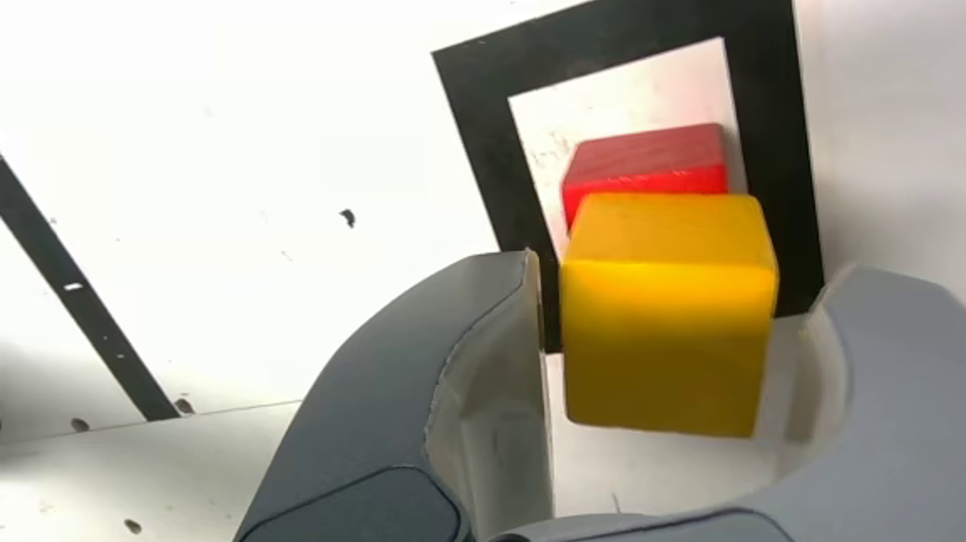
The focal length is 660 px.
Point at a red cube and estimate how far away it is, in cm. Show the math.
Location: (645, 174)
Edges: (562, 188), (725, 151)
Size in pixels = sqrt((725 - 562)^2 + (188 - 151)^2) = 167 px
Real size: about 4.2 cm
Distance = focal length * real size / size in pixels = 660 * 4.2 / 167 = 16.6 cm
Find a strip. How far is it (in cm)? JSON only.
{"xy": [67, 276], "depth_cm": 26.0}
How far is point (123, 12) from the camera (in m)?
0.20
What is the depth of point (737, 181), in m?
0.19
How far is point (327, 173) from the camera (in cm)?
21.5
